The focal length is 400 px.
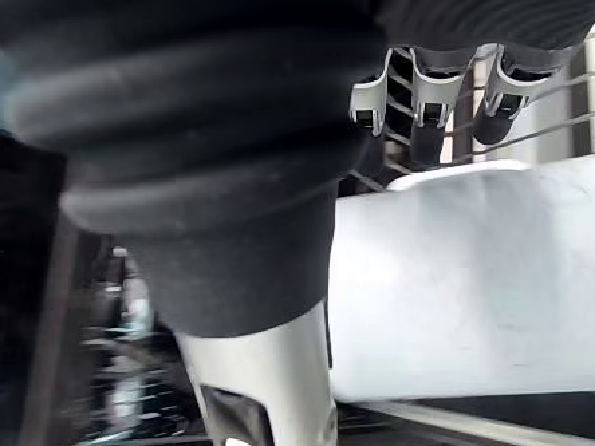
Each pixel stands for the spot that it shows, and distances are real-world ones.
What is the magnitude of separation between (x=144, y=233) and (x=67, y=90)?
1.6 centimetres

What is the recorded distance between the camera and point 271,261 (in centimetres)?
5.2

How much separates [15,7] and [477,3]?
0.07 meters

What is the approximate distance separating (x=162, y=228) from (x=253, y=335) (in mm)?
19

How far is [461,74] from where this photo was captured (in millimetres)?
145

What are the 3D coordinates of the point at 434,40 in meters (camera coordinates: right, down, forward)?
(0.029, -0.039, 0.088)

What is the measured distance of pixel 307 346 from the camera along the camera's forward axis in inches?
2.38

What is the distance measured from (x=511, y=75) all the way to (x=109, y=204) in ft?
0.46

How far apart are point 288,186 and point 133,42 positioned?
0.84 inches

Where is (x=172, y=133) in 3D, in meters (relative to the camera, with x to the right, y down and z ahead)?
(-0.014, -0.010, 0.049)

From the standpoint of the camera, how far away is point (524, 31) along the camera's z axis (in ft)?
0.29

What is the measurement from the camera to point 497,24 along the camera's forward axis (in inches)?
3.33

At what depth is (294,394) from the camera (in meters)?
0.06

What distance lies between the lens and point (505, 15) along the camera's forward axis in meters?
0.08

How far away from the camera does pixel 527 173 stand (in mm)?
104

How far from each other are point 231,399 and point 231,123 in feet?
0.13

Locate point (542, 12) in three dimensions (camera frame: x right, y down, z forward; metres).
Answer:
(0.049, -0.042, 0.081)

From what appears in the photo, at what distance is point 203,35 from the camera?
0.04 meters
